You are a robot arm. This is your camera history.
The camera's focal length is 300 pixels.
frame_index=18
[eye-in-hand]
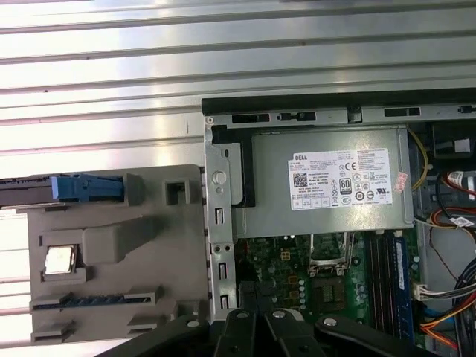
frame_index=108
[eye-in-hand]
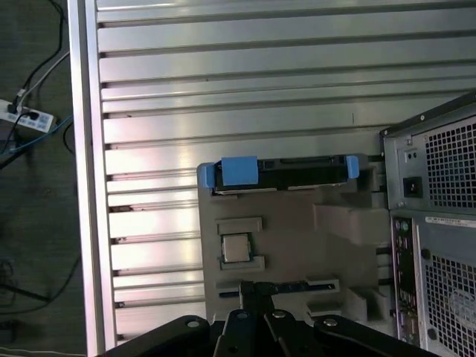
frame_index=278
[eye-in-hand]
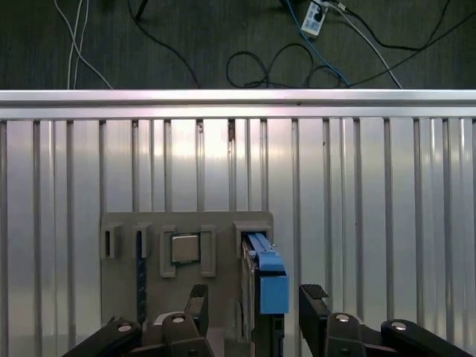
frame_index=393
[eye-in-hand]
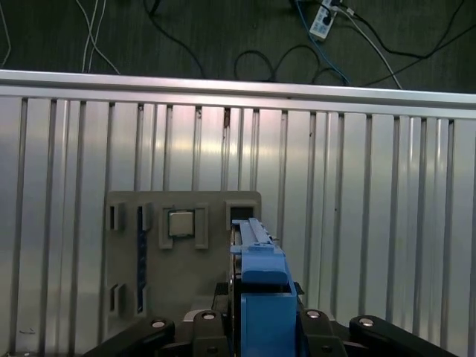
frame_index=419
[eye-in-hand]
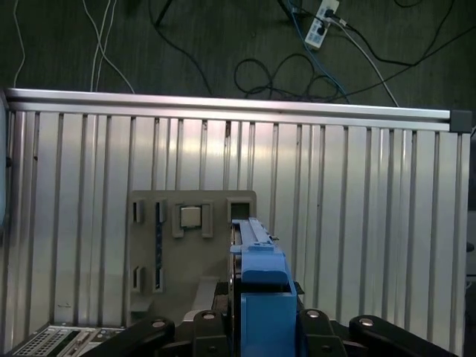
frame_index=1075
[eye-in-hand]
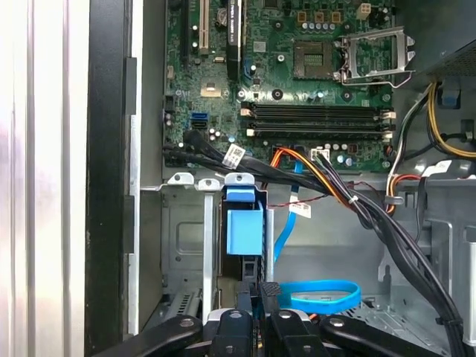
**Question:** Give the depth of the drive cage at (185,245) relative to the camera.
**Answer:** The drive cage at (185,245) sits about 0.326 m away.

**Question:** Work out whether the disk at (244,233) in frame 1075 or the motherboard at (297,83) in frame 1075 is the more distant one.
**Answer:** Looks like the motherboard.

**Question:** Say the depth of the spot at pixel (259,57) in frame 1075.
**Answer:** Somewhere near 0.316 m.

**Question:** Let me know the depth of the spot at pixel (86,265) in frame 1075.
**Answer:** The camera is 0.155 m from the spot at pixel (86,265) in frame 1075.

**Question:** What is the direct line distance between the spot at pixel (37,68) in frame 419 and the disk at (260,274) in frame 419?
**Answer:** Looks like 1.633 m.

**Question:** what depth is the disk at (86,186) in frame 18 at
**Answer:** 0.248 m.

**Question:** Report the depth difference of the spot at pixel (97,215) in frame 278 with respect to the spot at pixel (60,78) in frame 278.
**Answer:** -0.838 m.

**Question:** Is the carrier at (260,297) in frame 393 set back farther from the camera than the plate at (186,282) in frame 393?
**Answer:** No.

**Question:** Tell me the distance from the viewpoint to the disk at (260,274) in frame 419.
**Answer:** Its depth is about 0.115 m.

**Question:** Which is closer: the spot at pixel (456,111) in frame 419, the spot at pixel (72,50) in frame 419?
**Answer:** The nearer one is the spot at pixel (456,111) in frame 419.

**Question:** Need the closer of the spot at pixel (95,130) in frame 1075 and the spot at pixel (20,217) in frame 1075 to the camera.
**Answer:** The spot at pixel (95,130) in frame 1075 is nearer.

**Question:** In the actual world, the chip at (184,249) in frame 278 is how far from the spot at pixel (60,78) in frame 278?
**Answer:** ~1.190 m

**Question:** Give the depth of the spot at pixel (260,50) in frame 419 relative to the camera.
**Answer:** It's about 1.352 m away.

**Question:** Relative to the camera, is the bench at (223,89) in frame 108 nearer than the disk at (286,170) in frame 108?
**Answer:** No.

